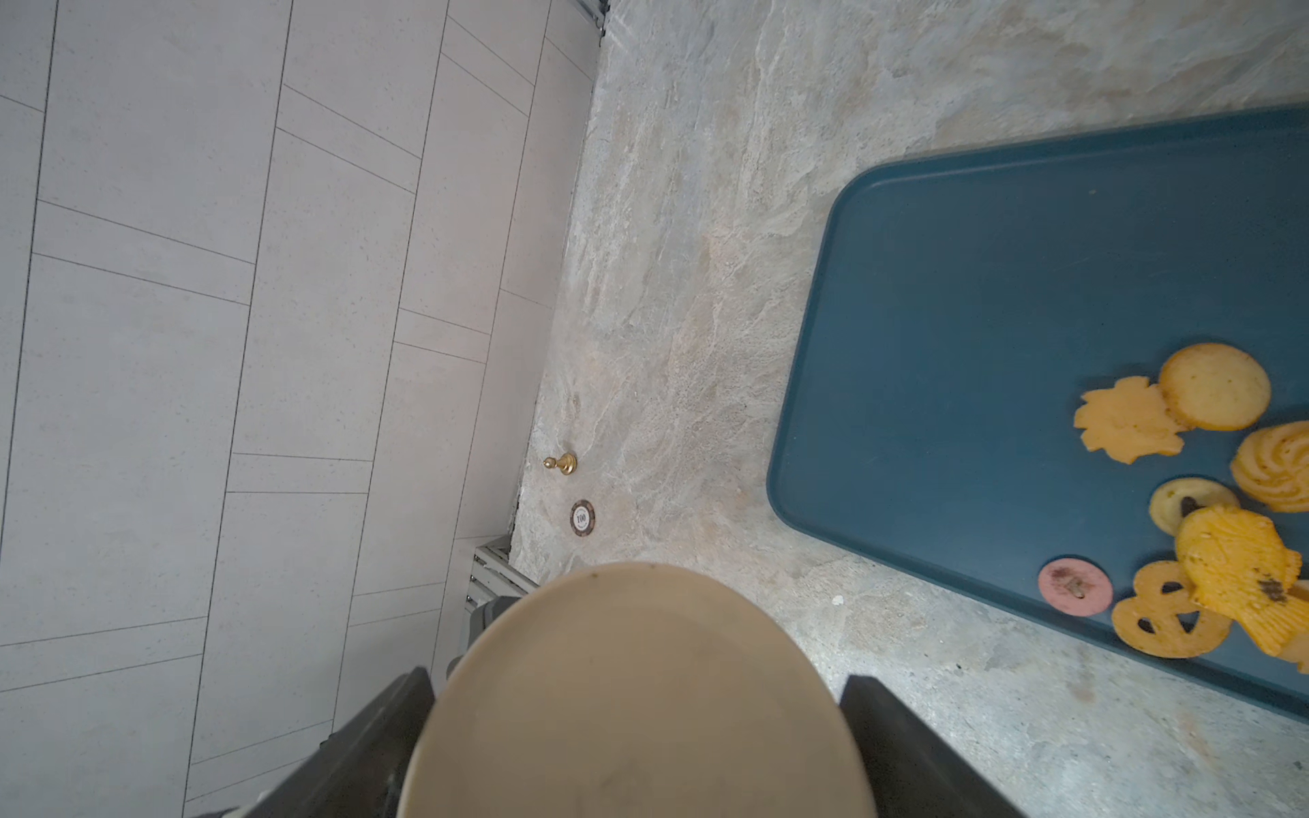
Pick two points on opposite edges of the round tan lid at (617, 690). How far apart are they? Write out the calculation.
Actual size ≈ 6.8 cm
Edge pixels: (444, 690), (828, 690)
Size in pixels = 828 − 444 = 384 px
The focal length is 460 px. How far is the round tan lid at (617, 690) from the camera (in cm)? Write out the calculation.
Depth = focal length × actual size ÷ size in pixels = 460 × 6.8 ÷ 384 = 8.1 cm
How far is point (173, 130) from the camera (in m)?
0.390
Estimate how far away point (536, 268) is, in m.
0.656
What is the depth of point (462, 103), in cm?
54.5
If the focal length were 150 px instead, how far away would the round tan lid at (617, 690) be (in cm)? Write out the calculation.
Depth = focal length × actual size ÷ size in pixels = 150 × 6.8 ÷ 384 = 2.7 cm
